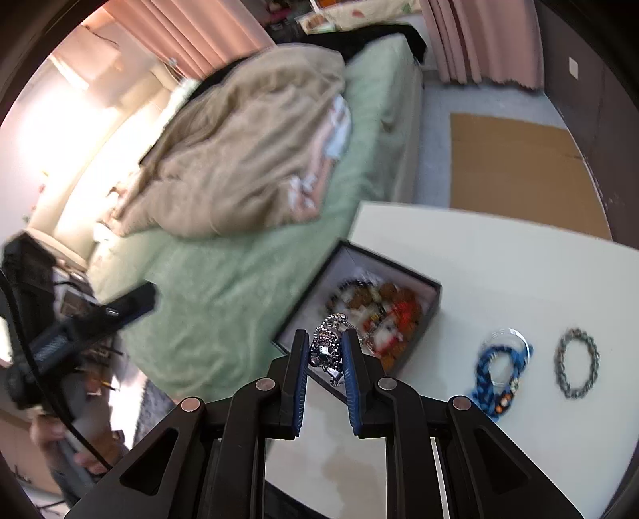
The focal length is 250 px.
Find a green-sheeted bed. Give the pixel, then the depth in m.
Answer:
(224, 279), 0.360 m

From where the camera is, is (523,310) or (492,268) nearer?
(523,310)

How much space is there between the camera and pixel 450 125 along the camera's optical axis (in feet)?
2.874

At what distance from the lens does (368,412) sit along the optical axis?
69 millimetres

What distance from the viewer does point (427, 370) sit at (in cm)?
19.6

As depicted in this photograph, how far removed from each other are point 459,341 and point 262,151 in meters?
0.400

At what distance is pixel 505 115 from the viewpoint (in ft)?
2.491

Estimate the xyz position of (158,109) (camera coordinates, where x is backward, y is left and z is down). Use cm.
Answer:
(-138.5, 139.7, -140.1)

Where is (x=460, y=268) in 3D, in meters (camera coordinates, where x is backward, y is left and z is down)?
(-0.221, -0.139, -0.007)

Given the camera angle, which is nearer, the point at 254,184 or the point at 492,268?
the point at 492,268

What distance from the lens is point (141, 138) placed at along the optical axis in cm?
132.9

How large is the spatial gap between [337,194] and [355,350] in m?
0.288

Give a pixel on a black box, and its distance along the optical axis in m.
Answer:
(433, 298), 0.169 m

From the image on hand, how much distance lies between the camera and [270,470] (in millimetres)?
204

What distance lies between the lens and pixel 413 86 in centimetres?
70.8

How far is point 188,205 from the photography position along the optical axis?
406 mm

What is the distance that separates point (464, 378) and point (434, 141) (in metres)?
1.031

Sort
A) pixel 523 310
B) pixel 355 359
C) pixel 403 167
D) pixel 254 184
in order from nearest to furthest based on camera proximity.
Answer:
pixel 355 359 < pixel 523 310 < pixel 254 184 < pixel 403 167

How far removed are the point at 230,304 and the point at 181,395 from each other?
0.169m
